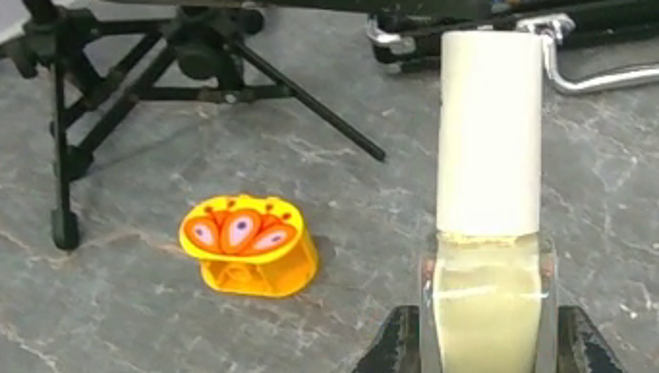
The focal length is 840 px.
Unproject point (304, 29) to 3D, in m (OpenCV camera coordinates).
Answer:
(-0.014, -0.103, 0.574)

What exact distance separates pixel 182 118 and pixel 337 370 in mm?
211

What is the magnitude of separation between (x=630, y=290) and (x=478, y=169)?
0.30 meters

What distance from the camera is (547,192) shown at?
17.32 inches

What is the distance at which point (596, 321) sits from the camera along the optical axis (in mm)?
383

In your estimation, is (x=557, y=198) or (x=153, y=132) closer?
(x=557, y=198)

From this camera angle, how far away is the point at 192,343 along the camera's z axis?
1.425 ft

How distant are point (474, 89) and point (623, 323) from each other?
294 millimetres

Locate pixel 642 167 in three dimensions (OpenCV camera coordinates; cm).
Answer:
(17.0, -1.1, 43.4)

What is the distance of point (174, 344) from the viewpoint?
1.430 feet

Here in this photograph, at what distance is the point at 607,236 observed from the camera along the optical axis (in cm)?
41.2

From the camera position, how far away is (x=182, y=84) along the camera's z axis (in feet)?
1.75

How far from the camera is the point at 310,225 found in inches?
18.31

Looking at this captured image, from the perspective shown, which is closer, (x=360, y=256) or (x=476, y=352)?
(x=476, y=352)

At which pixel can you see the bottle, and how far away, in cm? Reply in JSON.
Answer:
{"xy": [487, 372], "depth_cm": 11.5}

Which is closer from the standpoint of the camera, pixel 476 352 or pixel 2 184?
pixel 476 352

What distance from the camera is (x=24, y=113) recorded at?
58.2cm

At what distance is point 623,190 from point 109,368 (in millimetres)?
276
